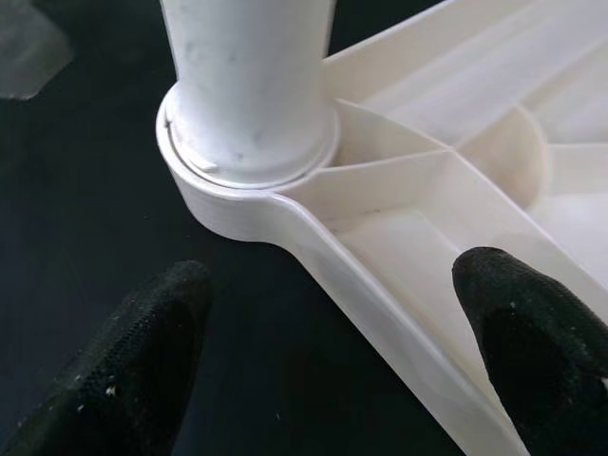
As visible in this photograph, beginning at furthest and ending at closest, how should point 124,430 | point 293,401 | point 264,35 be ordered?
point 293,401 → point 264,35 → point 124,430

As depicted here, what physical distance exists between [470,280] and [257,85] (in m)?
0.074

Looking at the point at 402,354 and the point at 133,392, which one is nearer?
the point at 133,392

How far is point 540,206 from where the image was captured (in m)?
0.177

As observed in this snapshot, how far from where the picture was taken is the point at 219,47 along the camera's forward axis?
0.094m

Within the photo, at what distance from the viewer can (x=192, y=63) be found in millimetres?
102

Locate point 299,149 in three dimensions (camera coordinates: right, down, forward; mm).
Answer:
(-2, -25, 127)

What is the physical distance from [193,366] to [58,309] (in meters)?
0.086

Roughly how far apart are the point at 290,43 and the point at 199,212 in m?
0.075

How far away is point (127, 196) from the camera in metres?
0.163

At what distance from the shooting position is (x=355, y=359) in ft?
0.458

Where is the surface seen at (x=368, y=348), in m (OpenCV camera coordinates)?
(0.024, 0.046, 0.143)

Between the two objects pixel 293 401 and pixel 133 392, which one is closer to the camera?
pixel 133 392

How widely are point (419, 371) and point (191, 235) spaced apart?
0.322 ft

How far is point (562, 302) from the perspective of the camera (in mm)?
69

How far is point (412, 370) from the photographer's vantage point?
0.120 metres

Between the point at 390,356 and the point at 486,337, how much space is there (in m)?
0.052

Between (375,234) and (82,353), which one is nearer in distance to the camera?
(82,353)

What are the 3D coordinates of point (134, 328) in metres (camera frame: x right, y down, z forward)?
(-0.029, 0.018, 0.067)

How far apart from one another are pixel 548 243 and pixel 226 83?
0.118 metres

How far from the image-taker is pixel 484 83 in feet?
0.695

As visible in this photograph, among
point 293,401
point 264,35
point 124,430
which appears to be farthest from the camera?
point 293,401

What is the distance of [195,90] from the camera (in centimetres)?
11.1
